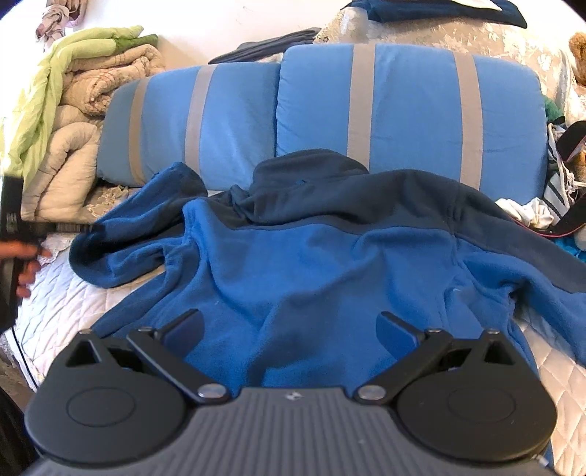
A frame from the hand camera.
the surface at column 376, row 35 vs the surface at column 178, row 224 nearer: The surface at column 178, row 224
the surface at column 438, row 226 → the surface at column 376, row 35 length: 0.490 metres
measured distance the surface at column 283, row 201 to the surface at column 210, row 254: 0.142 metres
camera distance difference the surface at column 283, row 201 vs the surface at column 210, row 254: 0.081 metres
